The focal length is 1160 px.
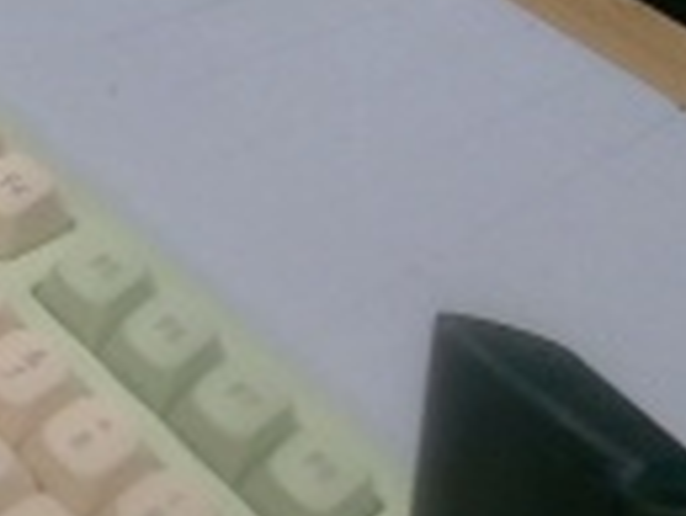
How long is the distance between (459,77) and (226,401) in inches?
8.42

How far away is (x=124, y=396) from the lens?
20.6 cm

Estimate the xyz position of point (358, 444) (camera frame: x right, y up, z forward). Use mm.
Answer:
(2, -33, 210)

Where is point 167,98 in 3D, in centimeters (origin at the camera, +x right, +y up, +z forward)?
(-5.1, 4.6, 33.7)

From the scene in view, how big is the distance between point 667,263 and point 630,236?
13 millimetres

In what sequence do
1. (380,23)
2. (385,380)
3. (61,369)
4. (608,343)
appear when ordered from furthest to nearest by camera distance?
(380,23)
(608,343)
(385,380)
(61,369)

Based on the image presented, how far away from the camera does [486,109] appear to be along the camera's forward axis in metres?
0.384

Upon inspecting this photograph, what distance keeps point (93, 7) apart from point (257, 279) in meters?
0.124

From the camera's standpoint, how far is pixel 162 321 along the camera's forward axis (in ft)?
0.694

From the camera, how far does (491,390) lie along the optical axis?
0.094 meters

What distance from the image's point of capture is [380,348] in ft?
0.932

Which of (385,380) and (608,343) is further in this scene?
(608,343)

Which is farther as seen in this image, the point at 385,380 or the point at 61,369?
the point at 385,380

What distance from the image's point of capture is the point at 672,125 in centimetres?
40.8

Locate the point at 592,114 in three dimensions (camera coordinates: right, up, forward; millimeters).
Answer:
(76, 44, 398)

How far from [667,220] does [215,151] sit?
0.134 metres

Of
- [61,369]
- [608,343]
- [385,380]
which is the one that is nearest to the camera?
[61,369]

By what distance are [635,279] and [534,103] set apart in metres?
0.081

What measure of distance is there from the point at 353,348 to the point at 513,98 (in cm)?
14.0

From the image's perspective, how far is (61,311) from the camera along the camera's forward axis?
215 mm

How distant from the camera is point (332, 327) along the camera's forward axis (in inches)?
11.23

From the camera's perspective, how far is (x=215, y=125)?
1.094ft
